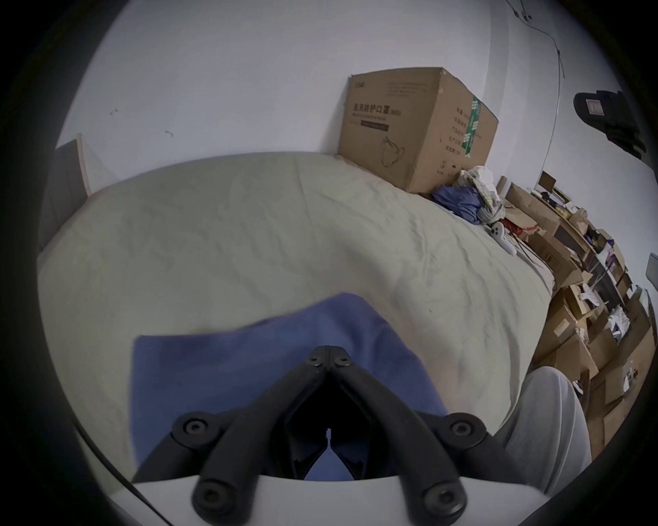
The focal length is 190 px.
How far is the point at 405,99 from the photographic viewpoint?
52.1 cm

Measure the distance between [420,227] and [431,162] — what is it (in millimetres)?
370

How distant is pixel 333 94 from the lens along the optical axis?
2.601ft

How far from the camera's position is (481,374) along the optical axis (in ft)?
0.55

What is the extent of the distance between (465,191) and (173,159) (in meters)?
1.30

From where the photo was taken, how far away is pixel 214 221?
0.32 metres

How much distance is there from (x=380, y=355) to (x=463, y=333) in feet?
0.47

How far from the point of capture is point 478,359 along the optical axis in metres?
0.18

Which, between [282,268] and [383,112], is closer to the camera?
[282,268]

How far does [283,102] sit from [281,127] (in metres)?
0.14

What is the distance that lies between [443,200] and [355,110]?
25.43 inches

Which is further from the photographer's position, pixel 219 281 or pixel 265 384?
pixel 219 281

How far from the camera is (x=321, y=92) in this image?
76.5cm

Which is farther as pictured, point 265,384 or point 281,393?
point 265,384

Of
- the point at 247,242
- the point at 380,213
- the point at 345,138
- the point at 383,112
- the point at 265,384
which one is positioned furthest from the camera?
the point at 345,138

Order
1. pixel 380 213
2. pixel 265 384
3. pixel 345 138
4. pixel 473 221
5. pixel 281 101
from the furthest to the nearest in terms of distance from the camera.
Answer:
pixel 345 138
pixel 281 101
pixel 473 221
pixel 380 213
pixel 265 384

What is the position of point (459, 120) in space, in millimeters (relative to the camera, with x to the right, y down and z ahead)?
(491, -540, 488)

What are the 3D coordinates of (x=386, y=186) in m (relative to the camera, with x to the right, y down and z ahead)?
(0.205, -0.278, 0.640)

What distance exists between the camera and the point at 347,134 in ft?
2.99

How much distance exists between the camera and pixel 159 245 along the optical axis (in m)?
0.25

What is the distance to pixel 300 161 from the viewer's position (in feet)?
2.40

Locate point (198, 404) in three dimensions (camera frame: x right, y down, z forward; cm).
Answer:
(-10.9, 11.7, 10.9)

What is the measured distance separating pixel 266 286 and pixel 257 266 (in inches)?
1.46
